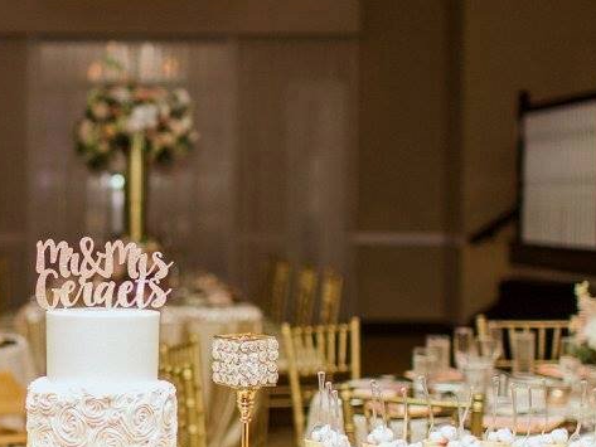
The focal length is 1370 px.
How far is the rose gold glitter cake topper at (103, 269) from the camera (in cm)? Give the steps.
Edge pixels: (34, 268), (171, 269)
Real size ≈ 29.0 cm
Size in pixels = √((171 - 34)² + (269 - 268)²) = 137 px
Depth = focal length · real size / size in pixels = 1370 · 29.0 / 137 = 290.0 cm
